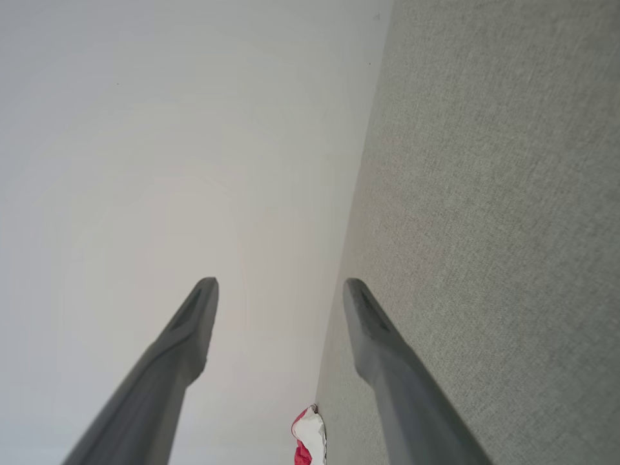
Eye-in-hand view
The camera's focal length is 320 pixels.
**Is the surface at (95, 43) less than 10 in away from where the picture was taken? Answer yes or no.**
No.

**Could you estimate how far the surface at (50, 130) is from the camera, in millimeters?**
483 mm.

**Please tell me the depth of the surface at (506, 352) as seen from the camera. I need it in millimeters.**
159 mm.

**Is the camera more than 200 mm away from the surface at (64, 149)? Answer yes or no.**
Yes.

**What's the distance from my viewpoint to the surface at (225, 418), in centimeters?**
91.5 cm.

